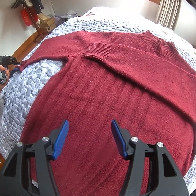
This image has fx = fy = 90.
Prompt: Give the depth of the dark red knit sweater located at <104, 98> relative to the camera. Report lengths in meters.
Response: 0.198 meters.

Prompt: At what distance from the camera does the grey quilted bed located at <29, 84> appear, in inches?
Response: 7.8 inches.

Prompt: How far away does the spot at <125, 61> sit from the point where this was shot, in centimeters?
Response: 23.5 centimeters.

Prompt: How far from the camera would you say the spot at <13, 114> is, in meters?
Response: 0.176 meters.

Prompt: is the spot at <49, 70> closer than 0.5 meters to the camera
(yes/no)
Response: Yes.

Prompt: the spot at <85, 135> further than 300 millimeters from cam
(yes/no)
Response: No.

